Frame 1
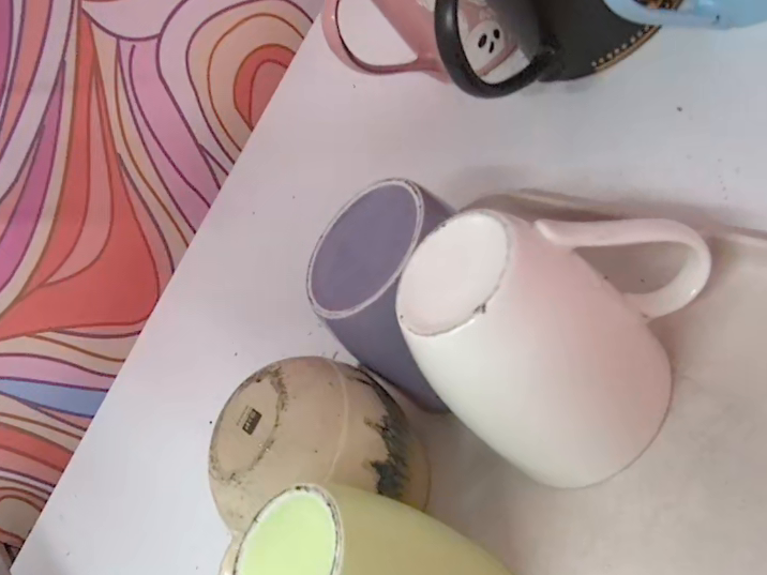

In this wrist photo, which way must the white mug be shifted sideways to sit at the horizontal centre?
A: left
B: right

A

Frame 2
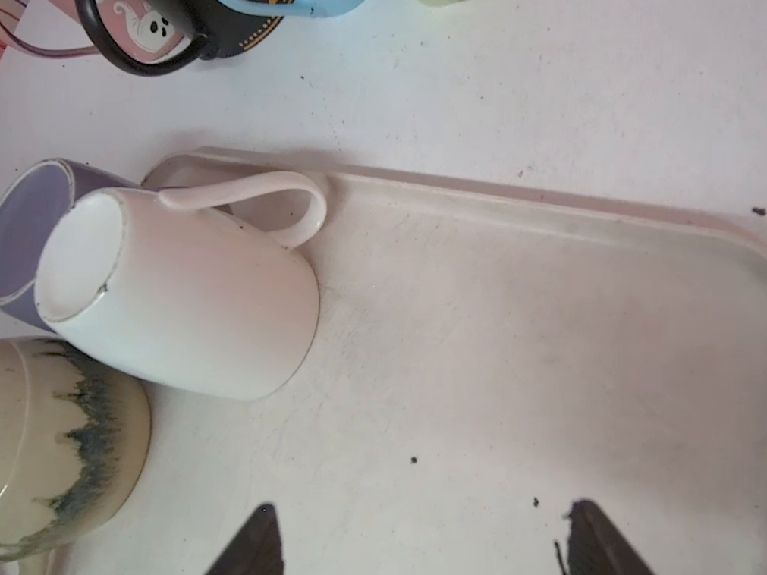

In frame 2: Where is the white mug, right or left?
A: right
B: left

B

